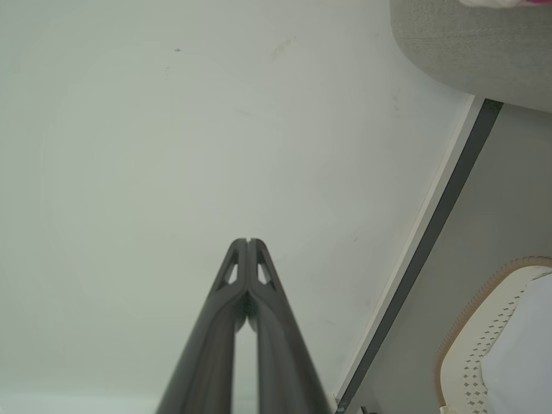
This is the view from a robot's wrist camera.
**Question:** Work out whether the point at [453, 299] or the point at [497, 41] is the more distant one.
**Answer:** point at [453, 299]

**Question:** which is nearer, the point at [527, 207] or the point at [532, 76]
**Answer:** point at [532, 76]

**Question:** How far is the point at [492, 314] from me, looking through this camera (millimetres)? Roughly is fine. Number only.
**Answer:** 391

**Question:** Could you figure out which of the point at [378, 73] and the point at [538, 310] is farther away?
**Answer:** point at [378, 73]

